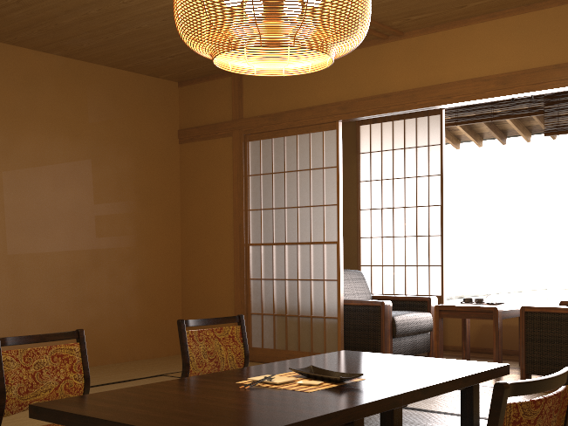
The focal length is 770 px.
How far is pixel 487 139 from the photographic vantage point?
8.98 meters

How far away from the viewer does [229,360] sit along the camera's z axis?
4516mm

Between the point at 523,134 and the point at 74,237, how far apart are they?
4.91 meters

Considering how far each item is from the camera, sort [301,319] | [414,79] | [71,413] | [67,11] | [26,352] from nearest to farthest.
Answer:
1. [71,413]
2. [26,352]
3. [67,11]
4. [414,79]
5. [301,319]

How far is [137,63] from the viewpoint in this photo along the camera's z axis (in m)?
6.53

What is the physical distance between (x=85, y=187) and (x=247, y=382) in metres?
3.61

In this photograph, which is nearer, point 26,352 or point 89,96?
point 26,352

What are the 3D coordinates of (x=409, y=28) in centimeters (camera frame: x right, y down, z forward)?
(89, -130, 559)

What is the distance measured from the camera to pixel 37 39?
583 centimetres

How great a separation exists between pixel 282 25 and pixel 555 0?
2.77 m

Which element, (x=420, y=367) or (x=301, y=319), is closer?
(x=420, y=367)

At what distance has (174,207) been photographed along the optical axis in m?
7.13

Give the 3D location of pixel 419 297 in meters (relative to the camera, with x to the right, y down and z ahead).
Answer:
(1.19, 0.74, 6.76)

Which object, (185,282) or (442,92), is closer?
(442,92)

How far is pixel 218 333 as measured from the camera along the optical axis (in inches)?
177

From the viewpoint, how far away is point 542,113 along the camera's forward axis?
6.79 meters

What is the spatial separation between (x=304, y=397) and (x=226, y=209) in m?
4.02

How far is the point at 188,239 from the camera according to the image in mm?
7091

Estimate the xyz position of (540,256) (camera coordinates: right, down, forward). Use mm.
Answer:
(4305, 724, 12882)

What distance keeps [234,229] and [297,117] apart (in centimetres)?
114

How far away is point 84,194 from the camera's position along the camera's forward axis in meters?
6.38

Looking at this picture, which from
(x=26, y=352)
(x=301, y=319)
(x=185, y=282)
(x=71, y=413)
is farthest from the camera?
(x=301, y=319)

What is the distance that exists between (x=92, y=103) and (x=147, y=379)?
7.73 ft
